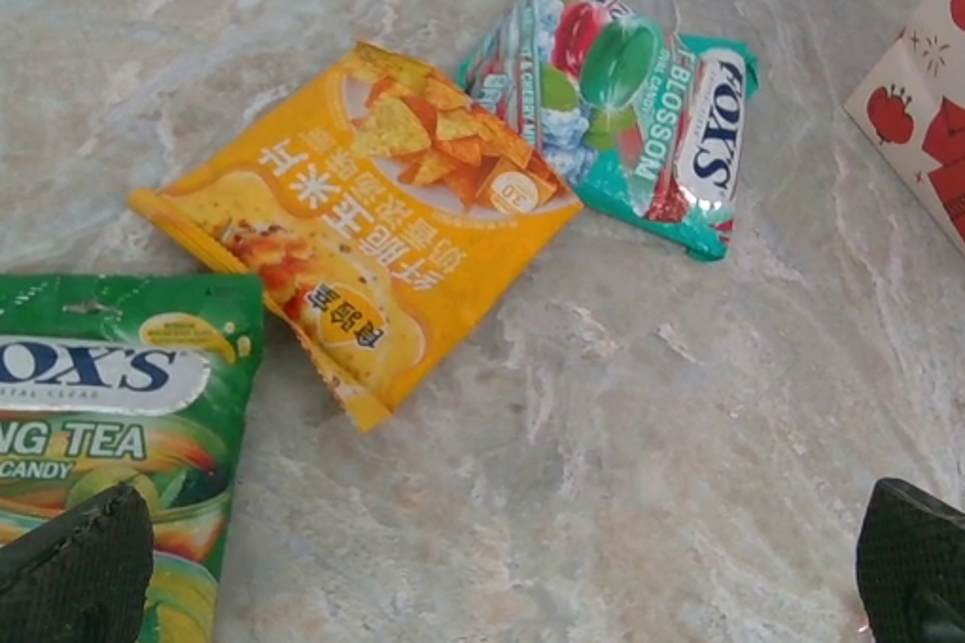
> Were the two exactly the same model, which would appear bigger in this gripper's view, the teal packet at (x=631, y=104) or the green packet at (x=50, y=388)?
the green packet
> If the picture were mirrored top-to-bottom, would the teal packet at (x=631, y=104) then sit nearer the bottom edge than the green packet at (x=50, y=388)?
yes
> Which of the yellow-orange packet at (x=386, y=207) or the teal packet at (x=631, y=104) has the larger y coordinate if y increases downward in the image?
the yellow-orange packet
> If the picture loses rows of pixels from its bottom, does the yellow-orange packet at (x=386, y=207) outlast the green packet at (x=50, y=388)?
yes
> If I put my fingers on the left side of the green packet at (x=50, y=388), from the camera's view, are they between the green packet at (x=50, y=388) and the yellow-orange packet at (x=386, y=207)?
no
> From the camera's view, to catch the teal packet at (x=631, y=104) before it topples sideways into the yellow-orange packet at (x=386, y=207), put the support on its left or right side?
left
